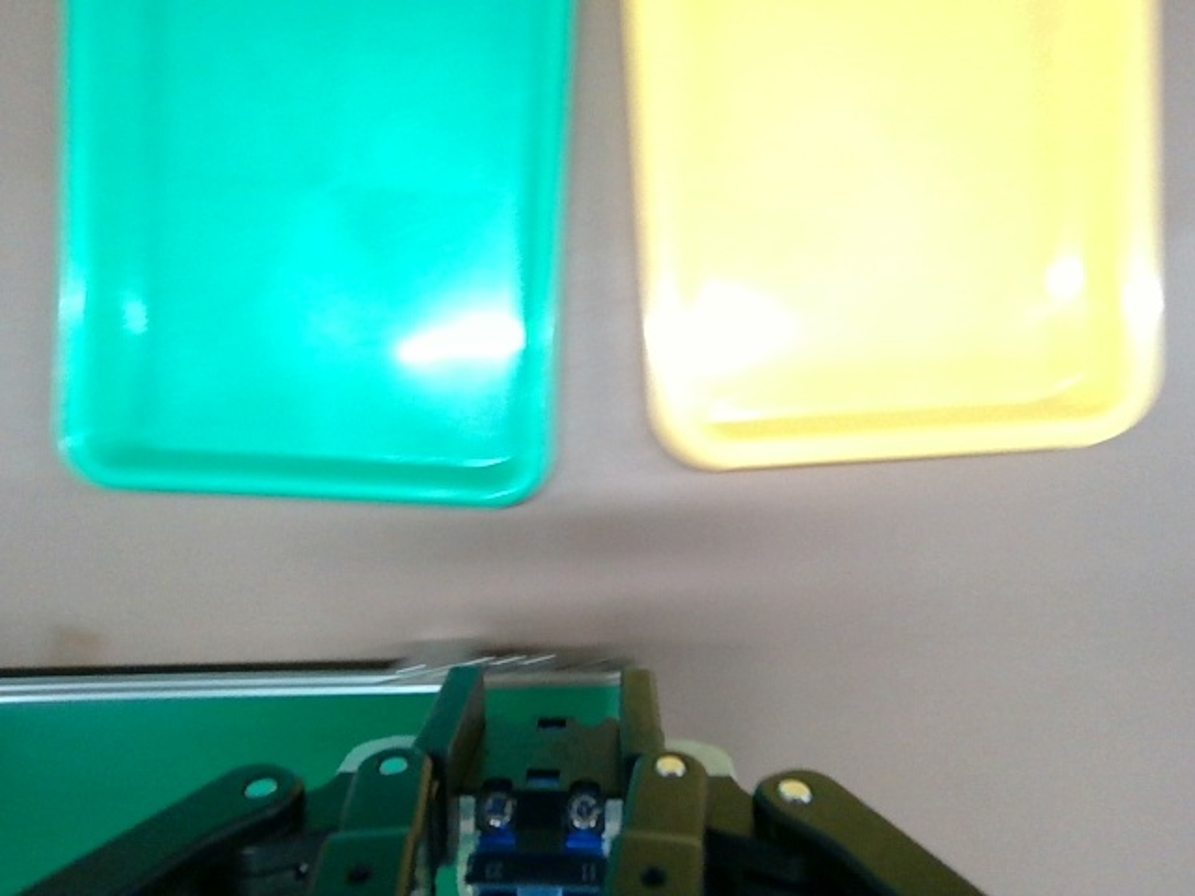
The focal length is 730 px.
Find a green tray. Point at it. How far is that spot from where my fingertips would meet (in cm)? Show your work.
Where the fingertips would meet: pixel (554, 714), depth ~ 16.4 cm
Green tray: pixel (320, 243), depth ~ 39.3 cm
Forward = object depth - fingertip depth = 39.3 - 16.4 = 22.9 cm
Right of the fingertips ~ -14.3 cm
Down from the fingertips ~ -17.3 cm
Total distance = sqrt(forward**2 + right**2 + down**2) = sqrt(22.9**2 + (-14.3)**2 + (-17.3)**2) = 32.1 cm
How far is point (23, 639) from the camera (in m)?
0.398
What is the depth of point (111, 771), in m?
0.333
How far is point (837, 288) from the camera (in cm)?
40.0
